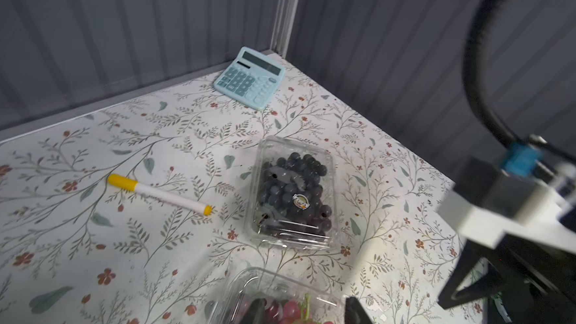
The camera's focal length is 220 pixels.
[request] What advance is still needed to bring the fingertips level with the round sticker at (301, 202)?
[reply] Estimated 7.8 inches.
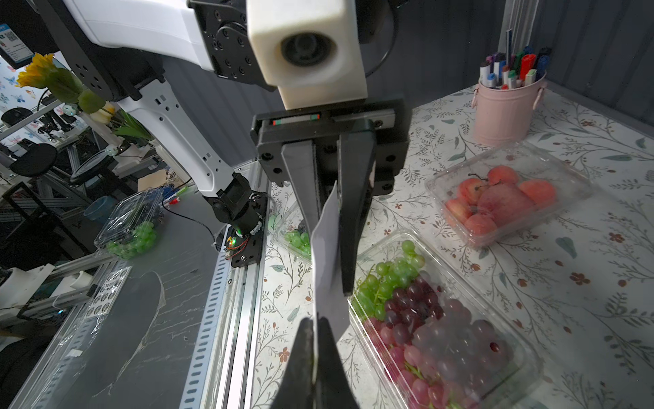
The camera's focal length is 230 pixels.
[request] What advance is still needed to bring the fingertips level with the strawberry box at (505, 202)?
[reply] Estimated 8.9 inches.
